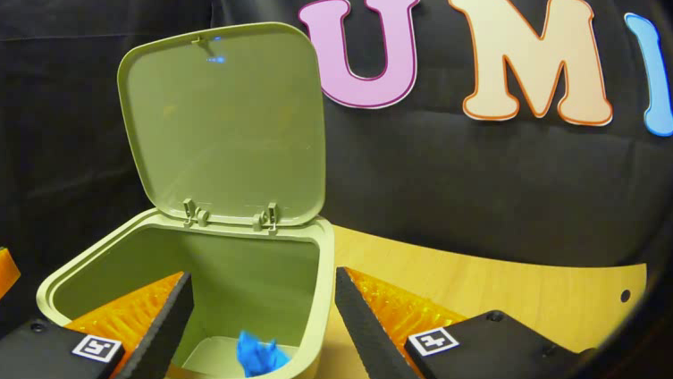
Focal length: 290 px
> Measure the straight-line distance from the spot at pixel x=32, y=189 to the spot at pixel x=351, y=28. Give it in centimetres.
98.4 cm
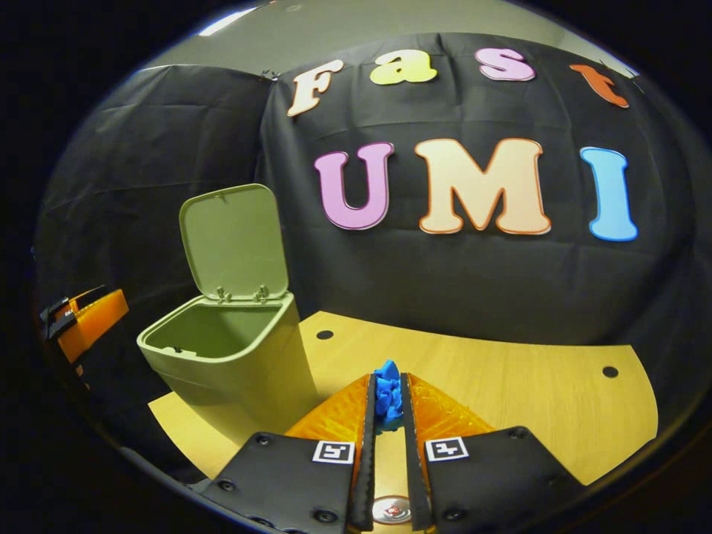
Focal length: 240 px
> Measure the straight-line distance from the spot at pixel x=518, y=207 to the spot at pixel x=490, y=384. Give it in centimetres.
49.1 cm
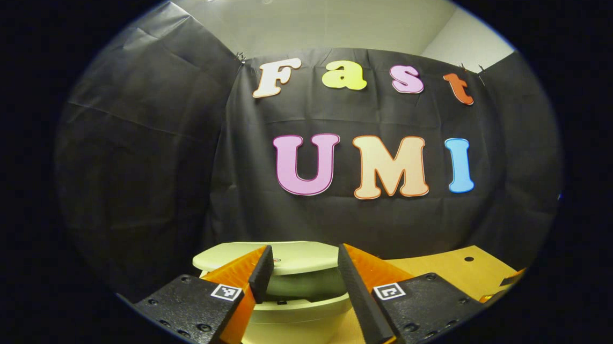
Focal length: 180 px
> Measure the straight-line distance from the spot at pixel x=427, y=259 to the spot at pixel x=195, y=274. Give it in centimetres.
116.0 cm
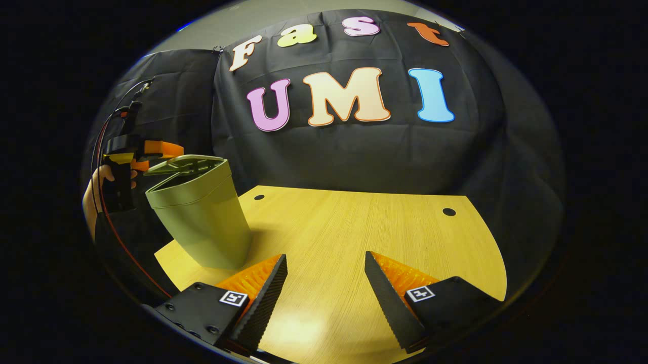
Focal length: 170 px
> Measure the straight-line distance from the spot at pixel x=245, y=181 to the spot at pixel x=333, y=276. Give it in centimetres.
89.1 cm
